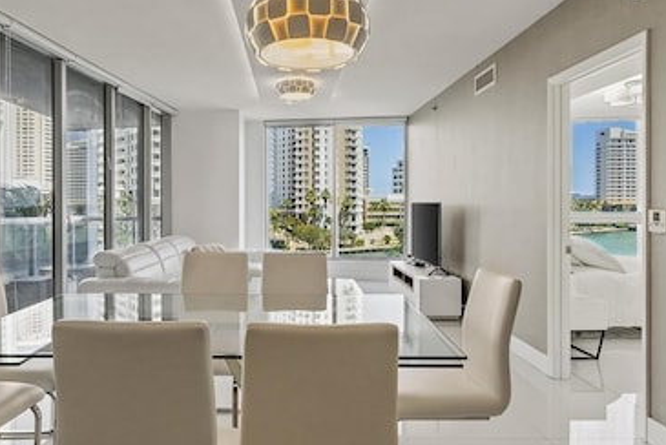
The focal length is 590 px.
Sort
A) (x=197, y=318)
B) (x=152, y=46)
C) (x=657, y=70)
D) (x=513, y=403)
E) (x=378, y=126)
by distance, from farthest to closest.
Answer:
(x=378, y=126)
(x=152, y=46)
(x=513, y=403)
(x=657, y=70)
(x=197, y=318)

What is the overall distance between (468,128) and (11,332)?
4.91 m

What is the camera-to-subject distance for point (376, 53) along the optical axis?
5279 millimetres

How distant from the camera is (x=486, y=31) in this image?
15.2ft

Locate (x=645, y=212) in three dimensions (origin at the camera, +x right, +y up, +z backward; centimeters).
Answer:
(160, 5, -316)

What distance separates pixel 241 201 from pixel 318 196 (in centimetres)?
126

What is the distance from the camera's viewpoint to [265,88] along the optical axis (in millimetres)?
6764

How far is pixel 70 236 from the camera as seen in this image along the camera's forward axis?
5.24 metres

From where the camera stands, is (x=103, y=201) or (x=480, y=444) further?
(x=103, y=201)

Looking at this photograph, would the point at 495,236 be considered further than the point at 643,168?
Yes

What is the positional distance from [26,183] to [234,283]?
210cm

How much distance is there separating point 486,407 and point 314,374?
105cm

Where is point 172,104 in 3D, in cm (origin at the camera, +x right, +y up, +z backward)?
(-214, 156, -772)

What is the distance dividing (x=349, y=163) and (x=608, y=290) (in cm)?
489

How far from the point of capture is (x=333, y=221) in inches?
365

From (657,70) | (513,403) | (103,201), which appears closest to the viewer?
(657,70)

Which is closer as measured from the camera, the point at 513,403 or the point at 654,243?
the point at 654,243

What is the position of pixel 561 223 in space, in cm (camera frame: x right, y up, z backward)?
(154, 0, -413)

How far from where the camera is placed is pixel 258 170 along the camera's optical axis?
9218mm

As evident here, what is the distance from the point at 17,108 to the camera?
14.3 feet

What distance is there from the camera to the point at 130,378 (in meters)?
1.48

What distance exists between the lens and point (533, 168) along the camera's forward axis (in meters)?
4.45

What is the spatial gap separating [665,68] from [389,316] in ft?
5.99
